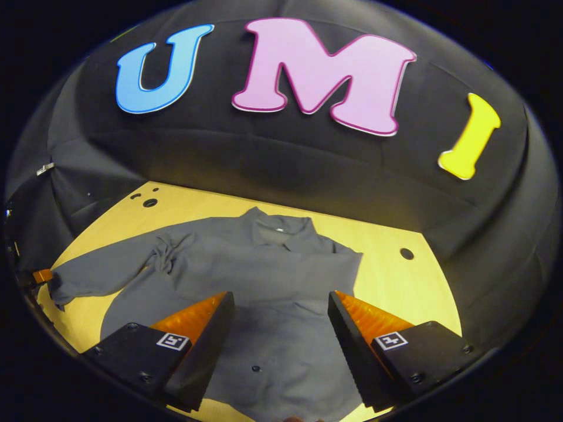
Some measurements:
**Question:** In the actual world, the surface at (411, 250) is how far from the surface at (397, 156)?
**Answer:** About 13.7 inches

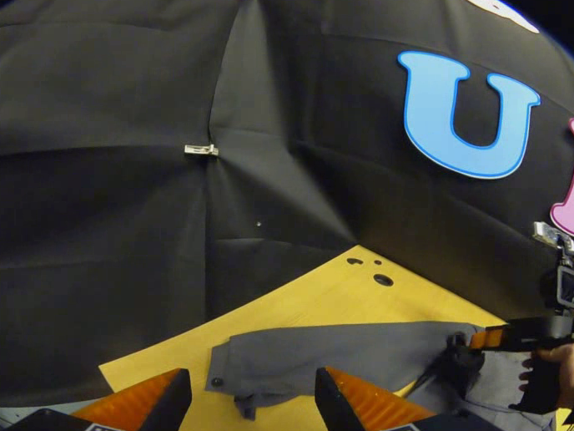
**Question:** In the actual world, the surface at (399, 250) is how far from the surface at (388, 342)?
**Answer:** About 14.3 inches

